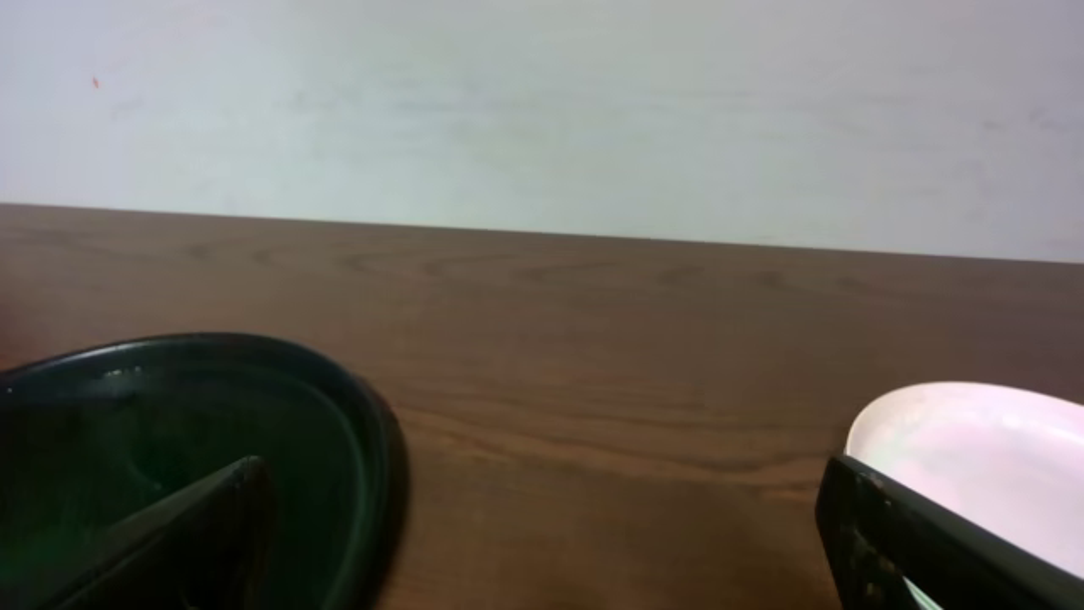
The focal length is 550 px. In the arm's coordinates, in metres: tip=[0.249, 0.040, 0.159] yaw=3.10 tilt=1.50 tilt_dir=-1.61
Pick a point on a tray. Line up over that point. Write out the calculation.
Tray: at (322, 422)
Going straight down, the gripper lands: below the image
Error right in the image ≈ -0.153 m
Error up in the image ≈ 0.213 m
Image right, in the arm's axes = (cos(yaw), sin(yaw)) = (cos(3.10), sin(3.10)) = (-0.999, 0.042)
Image up, in the arm's axes = (-sin(yaw), cos(yaw)) = (-0.042, -0.999)
Move = error right × image right + error up × image up = -0.153 × (-0.999, 0.042) + 0.213 × (-0.042, -0.999) = (0.144, -0.219) m
Goal = tip + move = (0.249, 0.040) + (0.144, -0.219) = (0.393, -0.179) m
Length of the move = √(0.144² + (-0.219)²) = 0.262 m
Lined up before the move (within 0.02 m)? 0.262 ≥ 0.02, so no
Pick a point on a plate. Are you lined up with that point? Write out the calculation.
Plate: at (993, 456)
Going straight down, the gripper lands: below the image
Error right in the image ≈ 0.241 m
Error up in the image ≈ 0.158 m
Image right, in the arm's axes = (cos(yaw), sin(yaw)) = (cos(3.10), sin(3.10)) = (-0.999, 0.042)
Image up, in the arm's axes = (-sin(yaw), cos(yaw)) = (-0.042, -0.999)
Move = error right × image right + error up × image up = 0.241 × (-0.999, 0.042) + 0.158 × (-0.042, -0.999) = (-0.247, -0.148) m
Goal = tip + move = (0.249, 0.040) + (-0.247, -0.148) = (0.002, -0.108) m
Length of the move = √((-0.247)² + (-0.148)²) = 0.288 m
Lined up (within 0.02 m)? 0.288 ≥ 0.02, so no
